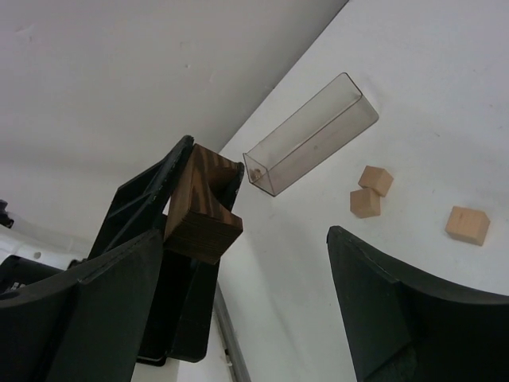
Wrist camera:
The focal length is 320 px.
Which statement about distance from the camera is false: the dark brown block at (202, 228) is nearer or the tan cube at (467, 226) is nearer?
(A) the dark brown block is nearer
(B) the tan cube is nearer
B
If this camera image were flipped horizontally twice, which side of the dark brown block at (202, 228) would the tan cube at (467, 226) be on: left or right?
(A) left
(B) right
B
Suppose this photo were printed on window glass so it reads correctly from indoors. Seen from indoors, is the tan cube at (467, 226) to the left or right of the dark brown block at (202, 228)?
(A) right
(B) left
A
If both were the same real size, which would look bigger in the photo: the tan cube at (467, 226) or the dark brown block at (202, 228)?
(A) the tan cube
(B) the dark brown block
B
